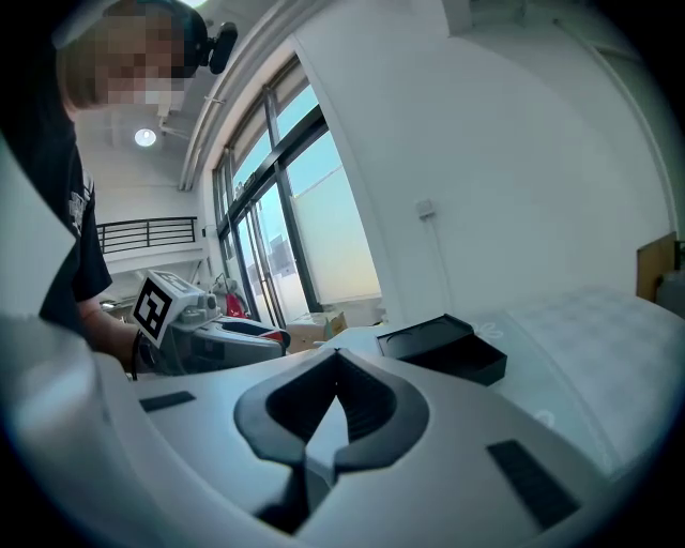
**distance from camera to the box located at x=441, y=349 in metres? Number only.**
0.33

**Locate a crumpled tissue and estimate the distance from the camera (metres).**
not found

